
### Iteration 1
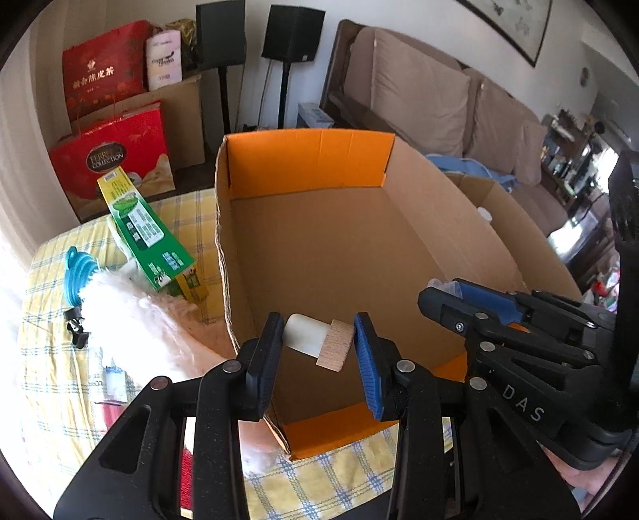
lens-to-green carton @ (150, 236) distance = 19 cm
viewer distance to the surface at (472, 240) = 25 cm
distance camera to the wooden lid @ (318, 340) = 11 cm

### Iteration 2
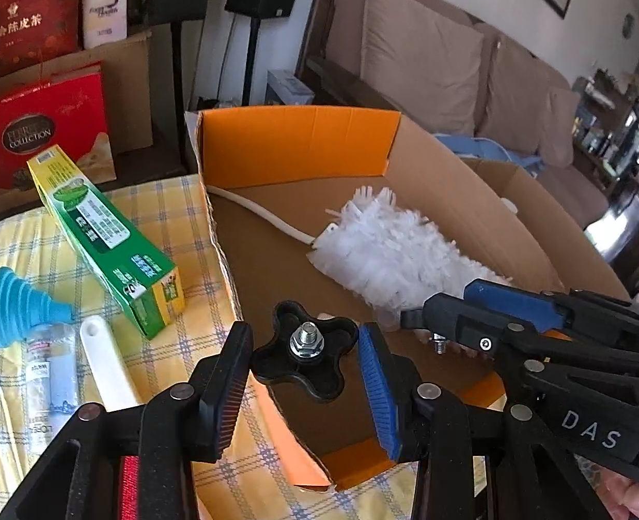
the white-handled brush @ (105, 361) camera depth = 17 cm
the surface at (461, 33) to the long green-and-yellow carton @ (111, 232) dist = 122 cm
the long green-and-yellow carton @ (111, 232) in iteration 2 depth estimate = 19 cm
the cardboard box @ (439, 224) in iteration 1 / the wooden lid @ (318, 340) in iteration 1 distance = 25 cm
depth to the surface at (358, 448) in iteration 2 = 17 cm
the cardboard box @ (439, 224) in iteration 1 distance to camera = 29 cm
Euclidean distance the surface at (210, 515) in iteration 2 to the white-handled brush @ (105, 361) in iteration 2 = 12 cm
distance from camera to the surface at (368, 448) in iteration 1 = 16 cm
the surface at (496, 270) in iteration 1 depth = 22 cm
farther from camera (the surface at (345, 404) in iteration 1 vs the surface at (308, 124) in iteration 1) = The surface at (308, 124) in iteration 1
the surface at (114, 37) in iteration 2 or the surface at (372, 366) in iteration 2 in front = The surface at (372, 366) in iteration 2
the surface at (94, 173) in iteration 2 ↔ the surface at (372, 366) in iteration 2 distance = 65 cm
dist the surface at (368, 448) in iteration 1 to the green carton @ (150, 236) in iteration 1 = 27 cm
